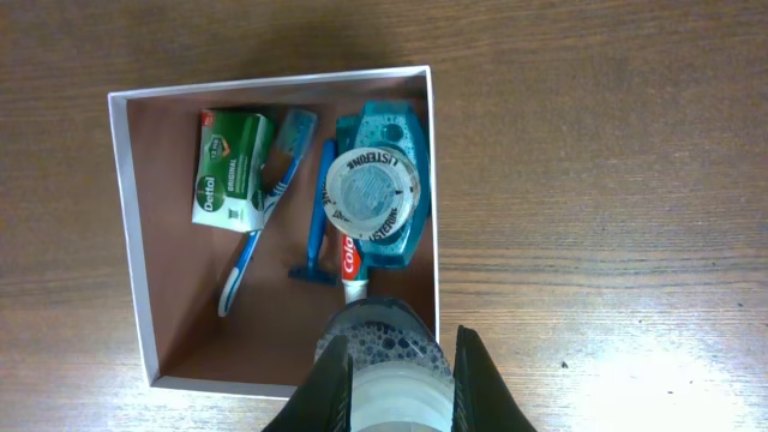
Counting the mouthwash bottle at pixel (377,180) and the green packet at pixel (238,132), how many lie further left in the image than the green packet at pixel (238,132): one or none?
None
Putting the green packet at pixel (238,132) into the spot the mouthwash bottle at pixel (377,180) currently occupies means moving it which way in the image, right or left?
Right
